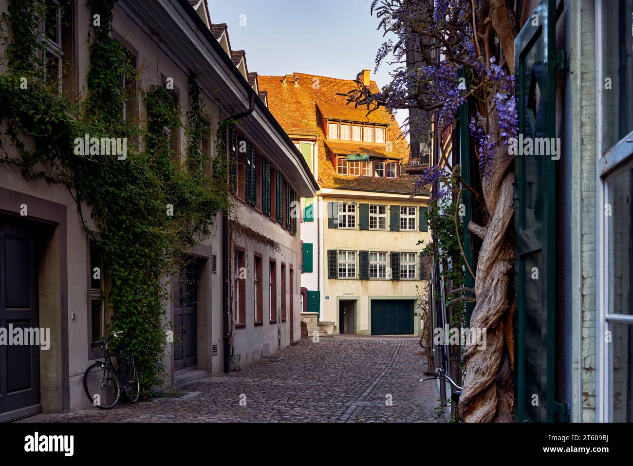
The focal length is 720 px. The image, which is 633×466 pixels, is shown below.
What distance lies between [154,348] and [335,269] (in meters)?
30.6

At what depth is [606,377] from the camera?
8.32ft

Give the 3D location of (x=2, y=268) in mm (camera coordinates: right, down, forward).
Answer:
(-3321, 376, 7652)

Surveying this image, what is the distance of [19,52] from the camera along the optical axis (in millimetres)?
7453

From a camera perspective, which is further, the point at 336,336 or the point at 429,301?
the point at 336,336

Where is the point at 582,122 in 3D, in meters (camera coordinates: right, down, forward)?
(0.98, -0.40, 2.66)

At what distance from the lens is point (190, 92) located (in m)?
13.8

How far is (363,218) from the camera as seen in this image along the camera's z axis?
41844mm

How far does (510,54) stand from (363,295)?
1465 inches

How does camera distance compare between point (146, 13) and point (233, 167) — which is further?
point (233, 167)

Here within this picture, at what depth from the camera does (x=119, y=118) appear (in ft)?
31.6

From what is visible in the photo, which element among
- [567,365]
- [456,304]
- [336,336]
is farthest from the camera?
[336,336]

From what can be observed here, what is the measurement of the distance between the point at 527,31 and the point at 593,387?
6.12 feet

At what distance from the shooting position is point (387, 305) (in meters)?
42.2

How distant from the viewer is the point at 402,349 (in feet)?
83.5

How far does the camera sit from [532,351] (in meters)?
3.51

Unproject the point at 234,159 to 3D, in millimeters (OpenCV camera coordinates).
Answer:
(-1905, -1707, 16812)

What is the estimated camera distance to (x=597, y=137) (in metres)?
2.59

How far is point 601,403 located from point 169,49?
444 inches

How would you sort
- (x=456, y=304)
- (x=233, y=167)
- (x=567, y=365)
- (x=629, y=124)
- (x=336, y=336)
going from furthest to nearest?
1. (x=336, y=336)
2. (x=233, y=167)
3. (x=456, y=304)
4. (x=567, y=365)
5. (x=629, y=124)

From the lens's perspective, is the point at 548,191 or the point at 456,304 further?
the point at 456,304

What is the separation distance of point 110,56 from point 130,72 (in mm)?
507

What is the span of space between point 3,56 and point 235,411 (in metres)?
5.13
